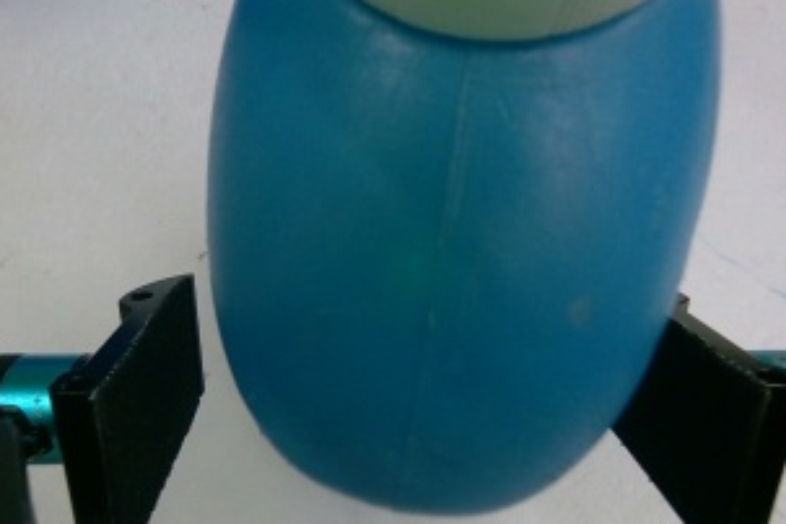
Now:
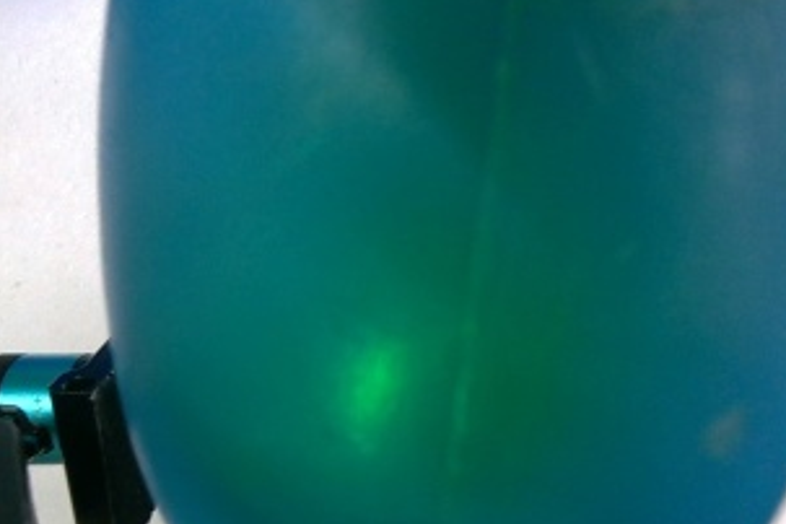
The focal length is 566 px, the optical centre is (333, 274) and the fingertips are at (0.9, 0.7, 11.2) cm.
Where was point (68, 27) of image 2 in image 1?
[101, 40]
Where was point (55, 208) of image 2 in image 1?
[84, 204]
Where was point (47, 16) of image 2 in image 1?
[82, 29]
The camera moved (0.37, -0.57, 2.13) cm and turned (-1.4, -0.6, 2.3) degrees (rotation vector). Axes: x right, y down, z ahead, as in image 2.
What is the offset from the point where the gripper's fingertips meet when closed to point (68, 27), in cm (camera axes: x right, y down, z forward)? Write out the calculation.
In image 1: (101, 40)
Lens distortion: small
Without the rotation = (101, 40) rotated by (1.4, 0.6, -2.3) degrees = (96, 34)
Shift in x = 96 - 68 = 28 px
Pixels from centre = 96 - 333 = -237 px
Depth = (focal length * move right - pixels from centre * move ahead) / shift = (566 * 0.37 - (-237) * 2.13) / 28 = (209.42 - (-504.81)) / 28 = 714.23 / 28 = 25.5 cm
Right of the camera ~ -12.1 cm
Down from the camera ~ -11.2 cm
From the fingertips = (right, down, depth) - fingertips = (-12.1, -11.2, 25.5) - (0.9, 0.7, 11.2) = (-13.0, -11.9, 14.3) cm
Between the fingers? no
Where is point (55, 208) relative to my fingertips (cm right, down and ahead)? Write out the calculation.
In image 1: (84, 204)
Lens distortion: small
Without the rotation = (84, 204) rotated by (1.4, 0.6, -2.3) degrees = (87, 200)
Shift in x = 87 - 55 = 32 px
Pixels from centre = 87 - 333 = -246 px
Depth = (focal length * move right - pixels from centre * move ahead) / shift = (566 * 0.37 - (-246) * 2.13) / 32 = (209.42 - (-523.98)) / 32 = 733.4 / 32 = 22.9 cm
Right of the camera = (x - centre x) * depth / focal length = (55 - 333) * 22.9 / 566 = -11.2 cm
Down from the camera = (y - centre y) * depth / focal length = (208 - 274) * 22.9 / 566 = -2.7 cm
From the fingertips = (right, down, depth) - fingertips = (-11.2, -2.7, 22.9) - (0.9, 0.7, 11.2) = (-12.1, -3.4, 11.7) cm
Between the fingers? no
